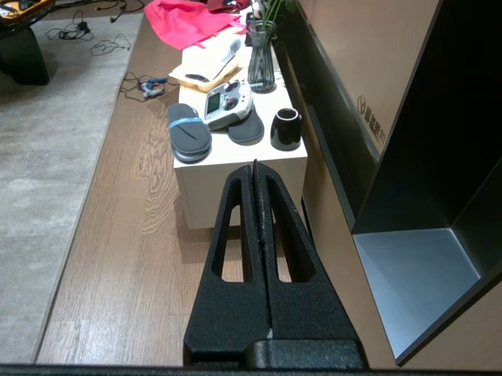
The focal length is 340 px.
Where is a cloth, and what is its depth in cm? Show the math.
Pixel: (183, 22)
Endpoints: (150, 24), (229, 24)
Size in pixels = 229 − 150 = 79 px
Real size ≈ 36.7 cm
Depth = focal length × real size / size in pixels = 340 × 36.7 / 79 = 157.9 cm
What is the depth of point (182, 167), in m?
0.942
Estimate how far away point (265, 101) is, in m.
1.132
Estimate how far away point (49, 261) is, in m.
1.221
